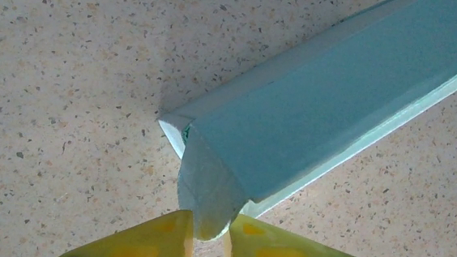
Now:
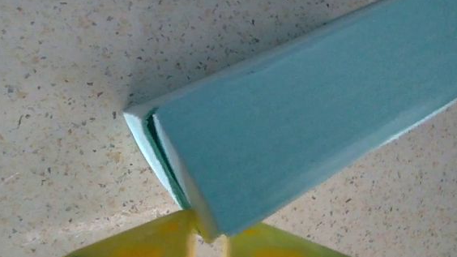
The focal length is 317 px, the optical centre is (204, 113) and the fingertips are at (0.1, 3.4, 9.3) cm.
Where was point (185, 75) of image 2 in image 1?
[203, 88]
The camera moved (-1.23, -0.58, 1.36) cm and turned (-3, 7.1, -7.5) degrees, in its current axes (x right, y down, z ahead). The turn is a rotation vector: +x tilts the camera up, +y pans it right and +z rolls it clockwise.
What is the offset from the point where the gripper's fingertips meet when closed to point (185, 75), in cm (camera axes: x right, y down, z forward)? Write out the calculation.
Same point in image 1: (203, 88)
Lens distortion: small
Corrected for the turn = (203, 88) rotated by (3, -7.1, 7.5) degrees = (168, 68)
Parallax in x = 168 - 185 = -17 px
Pixels from centre = 168 - 204 = -36 px
Depth = (focal length * move right - pixels from centre * move ahead) / parallax = (317 * (-1.23) - (-36) * 1.36) / (-17) = (-389.91 - (-48.96)) / (-17) = -340.95 / (-17) = 20.1 cm
Right of the camera = (x - centre x) * depth / focal length = (185 - 204) * 20.1 / 317 = -1.2 cm
Down from the camera = (y - centre y) * depth / focal length = (75 - 113) * 20.1 / 317 = -2.4 cm
From the fingertips = (right, down, depth) - fingertips = (-1.2, -2.4, 20.1) - (0.1, 3.4, 9.3) = (-1.3, -5.8, 10.8) cm
Is that point where the fingertips would close? no
